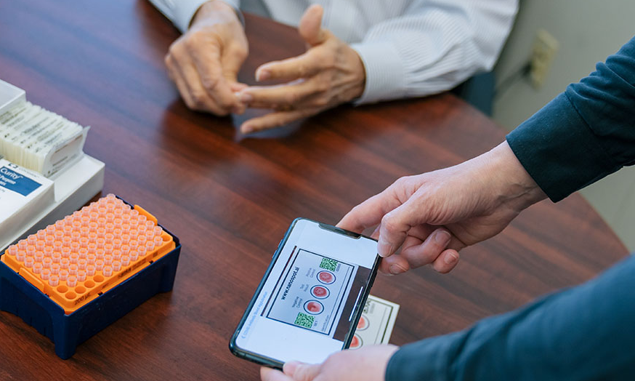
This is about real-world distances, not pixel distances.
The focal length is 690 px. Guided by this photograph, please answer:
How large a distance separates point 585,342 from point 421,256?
0.37m

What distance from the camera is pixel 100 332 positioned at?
685 millimetres

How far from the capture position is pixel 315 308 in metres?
0.69

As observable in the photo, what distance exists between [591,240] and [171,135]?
0.60 meters

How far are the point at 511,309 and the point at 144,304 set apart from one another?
16.7 inches

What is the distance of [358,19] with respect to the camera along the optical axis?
1496 millimetres

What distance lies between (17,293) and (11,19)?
637 mm

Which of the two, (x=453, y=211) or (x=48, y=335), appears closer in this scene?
(x=48, y=335)

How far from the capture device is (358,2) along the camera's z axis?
4.88ft

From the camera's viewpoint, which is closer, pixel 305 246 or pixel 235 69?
pixel 305 246

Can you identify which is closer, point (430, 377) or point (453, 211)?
point (430, 377)

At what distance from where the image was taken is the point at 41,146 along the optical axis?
0.75 meters

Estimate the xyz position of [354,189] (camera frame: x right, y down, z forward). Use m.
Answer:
(0.05, 0.00, 0.96)

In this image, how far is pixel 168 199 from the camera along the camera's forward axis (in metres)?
0.87

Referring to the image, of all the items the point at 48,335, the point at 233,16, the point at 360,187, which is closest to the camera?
the point at 48,335

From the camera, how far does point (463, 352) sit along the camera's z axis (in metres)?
0.47

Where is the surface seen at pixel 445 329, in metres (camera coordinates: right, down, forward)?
(0.14, 0.16, 0.78)

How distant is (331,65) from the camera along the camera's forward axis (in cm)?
109

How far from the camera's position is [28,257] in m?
0.64

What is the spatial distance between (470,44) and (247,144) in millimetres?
525

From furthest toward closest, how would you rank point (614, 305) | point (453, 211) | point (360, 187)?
point (360, 187), point (453, 211), point (614, 305)

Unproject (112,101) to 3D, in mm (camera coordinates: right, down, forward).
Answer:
(-299, -129, 1010)

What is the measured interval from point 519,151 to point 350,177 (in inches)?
10.4
